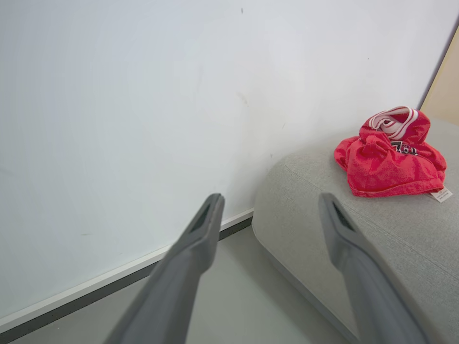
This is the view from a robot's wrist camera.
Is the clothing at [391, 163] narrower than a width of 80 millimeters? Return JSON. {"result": false}
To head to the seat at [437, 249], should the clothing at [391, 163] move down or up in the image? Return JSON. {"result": "down"}
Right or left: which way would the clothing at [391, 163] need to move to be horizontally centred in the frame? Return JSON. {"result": "left"}
